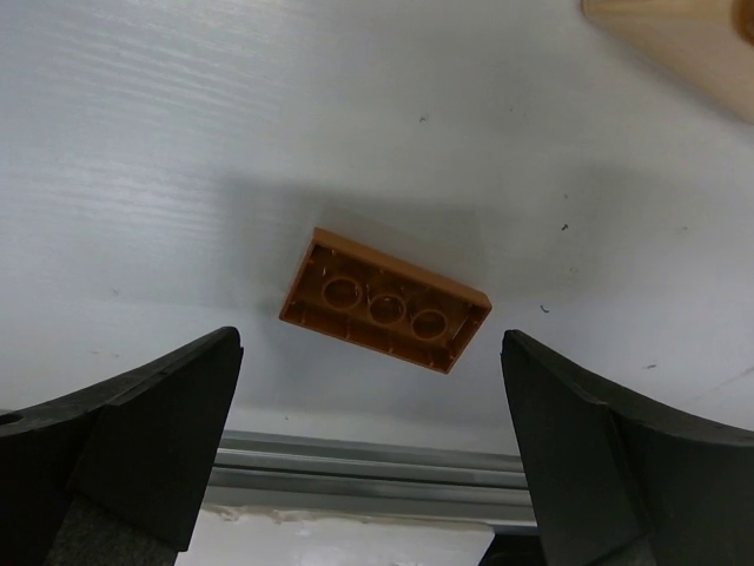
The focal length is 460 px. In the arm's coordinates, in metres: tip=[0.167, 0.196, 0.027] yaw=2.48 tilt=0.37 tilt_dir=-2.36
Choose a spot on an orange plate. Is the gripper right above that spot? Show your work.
Orange plate: pixel (355, 294)
Going straight down, the gripper lands at: (369, 326)
Error right in the picture: about -0.004 m
Error up in the picture: about 0.012 m
Picture right, in the arm's axes = (cos(yaw), sin(yaw)) = (cos(2.48), sin(2.48)) = (-0.789, 0.614)
Picture up, in the arm's axes = (-sin(yaw), cos(yaw)) = (-0.614, -0.789)
Move = error right * picture right + error up * picture up = -0.004 * (-0.789, 0.614) + 0.012 * (-0.614, -0.789) = (-0.004, -0.012) m
Target = tip + move = (0.167, 0.196) + (-0.004, -0.012) = (0.163, 0.184) m
Length of the move = sqrt((-0.004)^2 + (-0.012)^2) = 0.013 m
Lined up (within 0.02 m)? 0.013 < 0.02, so yes
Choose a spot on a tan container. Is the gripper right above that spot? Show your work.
Tan container: pixel (700, 38)
Going straight down, the gripper lands at: (369, 326)
Error right in the picture: about 0.064 m
Error up in the picture: about 0.087 m
Picture right, in the arm's axes = (cos(yaw), sin(yaw)) = (cos(2.48), sin(2.48)) = (-0.789, 0.614)
Picture up, in the arm's axes = (-sin(yaw), cos(yaw)) = (-0.614, -0.789)
Move = error right * picture right + error up * picture up = 0.064 * (-0.789, 0.614) + 0.087 * (-0.614, -0.789) = (-0.104, -0.029) m
Target = tip + move = (0.167, 0.196) + (-0.104, -0.029) = (0.063, 0.167) m
Length of the move = sqrt((-0.104)^2 + (-0.029)^2) = 0.108 m
Lined up (within 0.02 m)? 0.108 >= 0.02, so no
